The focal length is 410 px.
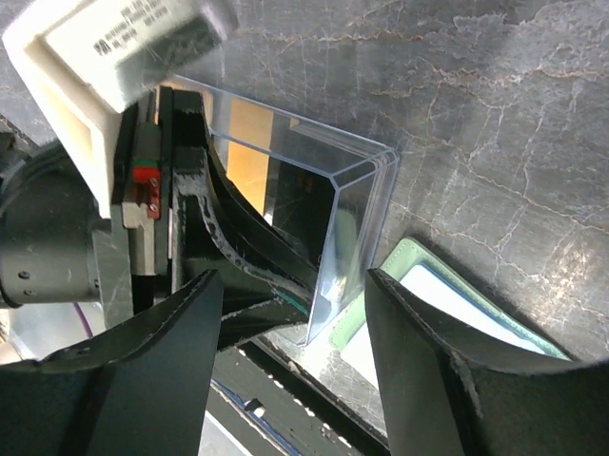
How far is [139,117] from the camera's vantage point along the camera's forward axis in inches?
5.75

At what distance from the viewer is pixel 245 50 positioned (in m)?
0.242

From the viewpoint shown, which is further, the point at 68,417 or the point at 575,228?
the point at 575,228

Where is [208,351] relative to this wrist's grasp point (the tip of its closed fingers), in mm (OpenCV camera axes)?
(-25, 20, -25)

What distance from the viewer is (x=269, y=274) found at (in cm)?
17.2

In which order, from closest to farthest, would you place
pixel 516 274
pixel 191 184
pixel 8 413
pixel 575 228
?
1. pixel 8 413
2. pixel 191 184
3. pixel 575 228
4. pixel 516 274

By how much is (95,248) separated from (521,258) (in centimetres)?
17.7

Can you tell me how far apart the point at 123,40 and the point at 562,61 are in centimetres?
15.5

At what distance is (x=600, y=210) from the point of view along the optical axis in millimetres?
165

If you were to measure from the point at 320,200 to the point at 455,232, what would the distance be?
0.245 ft

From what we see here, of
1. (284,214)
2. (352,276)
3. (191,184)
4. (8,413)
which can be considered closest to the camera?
(8,413)

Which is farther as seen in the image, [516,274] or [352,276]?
[352,276]

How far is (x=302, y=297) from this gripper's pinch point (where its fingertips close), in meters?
0.049

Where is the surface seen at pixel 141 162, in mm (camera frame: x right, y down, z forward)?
(-50, -20, 124)

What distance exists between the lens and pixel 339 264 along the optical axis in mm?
212

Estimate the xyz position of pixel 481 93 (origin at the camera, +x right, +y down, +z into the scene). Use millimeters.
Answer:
(76, -58, 177)

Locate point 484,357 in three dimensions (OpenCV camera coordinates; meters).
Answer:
(0.031, 0.022, 0.071)

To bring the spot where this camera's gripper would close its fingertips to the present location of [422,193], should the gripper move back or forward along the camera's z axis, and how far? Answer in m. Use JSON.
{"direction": "forward", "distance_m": 0.058}

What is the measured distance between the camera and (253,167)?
26.2 centimetres

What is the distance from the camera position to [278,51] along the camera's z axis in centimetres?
22.9

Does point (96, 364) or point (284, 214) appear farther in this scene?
point (284, 214)

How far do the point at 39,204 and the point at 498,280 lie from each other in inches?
7.73

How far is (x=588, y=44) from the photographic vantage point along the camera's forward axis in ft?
0.494

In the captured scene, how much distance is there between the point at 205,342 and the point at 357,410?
8.20 inches

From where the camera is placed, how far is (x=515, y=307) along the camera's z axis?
199 millimetres

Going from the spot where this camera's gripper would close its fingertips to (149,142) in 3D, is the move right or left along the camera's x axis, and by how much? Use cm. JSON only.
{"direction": "left", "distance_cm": 4.6}

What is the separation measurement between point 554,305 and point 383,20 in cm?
15.3
